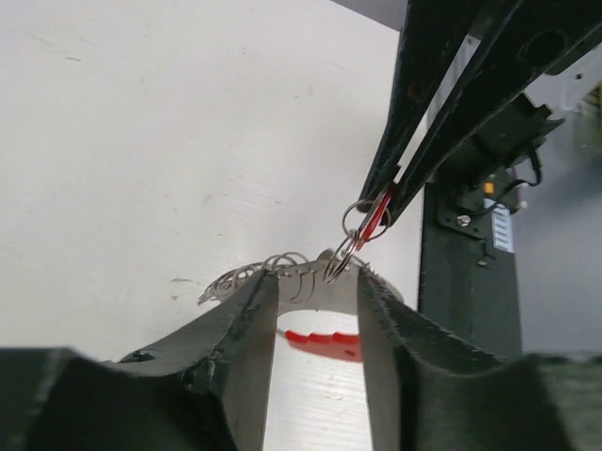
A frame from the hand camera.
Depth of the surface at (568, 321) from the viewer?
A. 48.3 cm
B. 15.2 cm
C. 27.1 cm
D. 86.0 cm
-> A
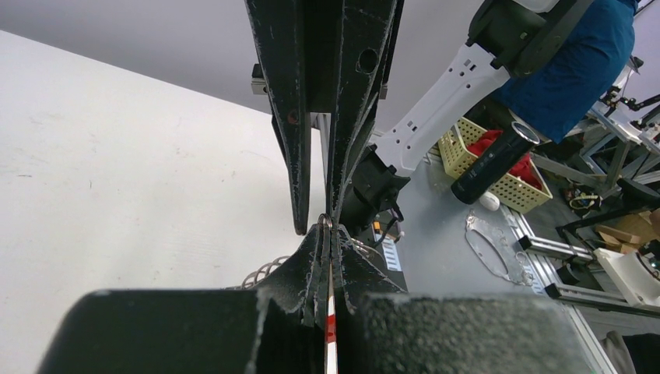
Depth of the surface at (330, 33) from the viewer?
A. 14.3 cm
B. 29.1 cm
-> A
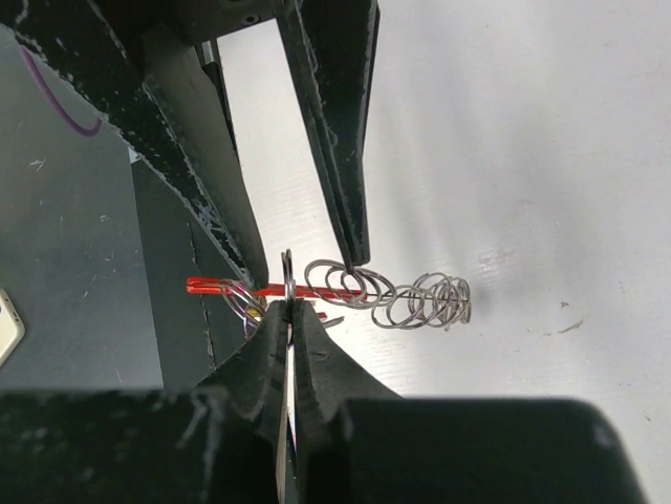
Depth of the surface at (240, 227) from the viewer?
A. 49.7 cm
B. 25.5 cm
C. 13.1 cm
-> C
